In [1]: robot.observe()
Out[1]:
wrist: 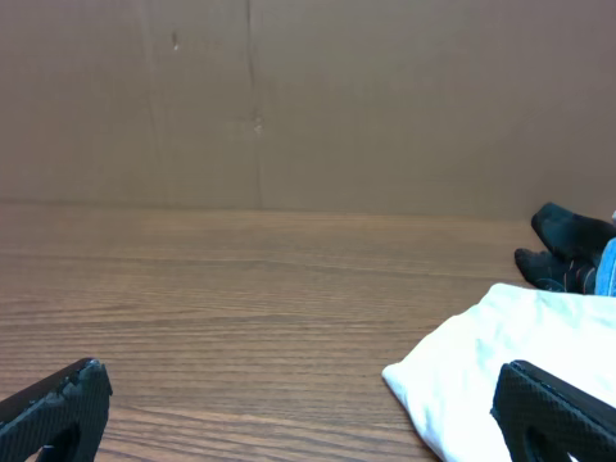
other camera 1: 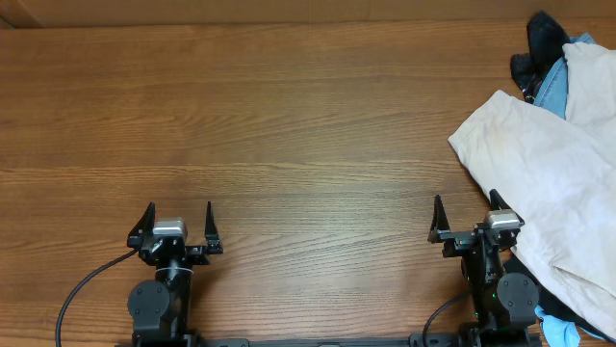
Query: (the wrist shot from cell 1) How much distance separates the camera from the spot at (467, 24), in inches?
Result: 20
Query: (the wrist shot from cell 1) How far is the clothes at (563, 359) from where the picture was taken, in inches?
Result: 12
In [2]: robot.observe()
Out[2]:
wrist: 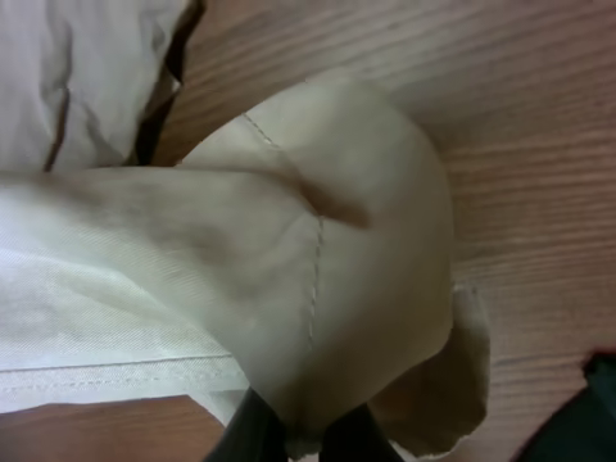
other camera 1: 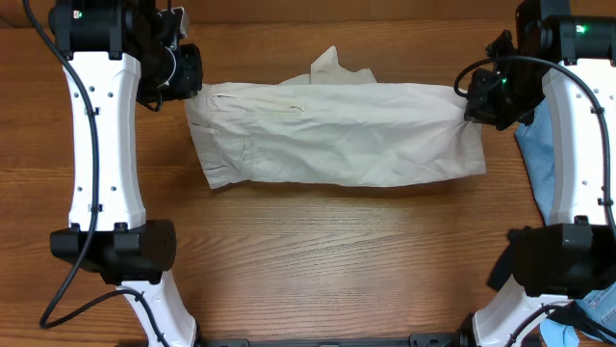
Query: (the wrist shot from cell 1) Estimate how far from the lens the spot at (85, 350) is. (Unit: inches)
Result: 14
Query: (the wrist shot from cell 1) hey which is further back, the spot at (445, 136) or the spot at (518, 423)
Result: spot at (445, 136)
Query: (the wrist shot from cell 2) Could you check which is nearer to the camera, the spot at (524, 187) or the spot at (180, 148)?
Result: spot at (524, 187)
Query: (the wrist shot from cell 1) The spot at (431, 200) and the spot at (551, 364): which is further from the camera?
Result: spot at (431, 200)
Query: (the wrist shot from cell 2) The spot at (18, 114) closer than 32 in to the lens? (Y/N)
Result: Y
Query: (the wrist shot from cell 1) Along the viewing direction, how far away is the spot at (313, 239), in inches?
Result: 22
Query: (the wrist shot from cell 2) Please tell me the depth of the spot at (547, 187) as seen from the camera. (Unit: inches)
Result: 11
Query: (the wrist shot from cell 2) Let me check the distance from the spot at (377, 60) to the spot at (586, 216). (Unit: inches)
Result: 7
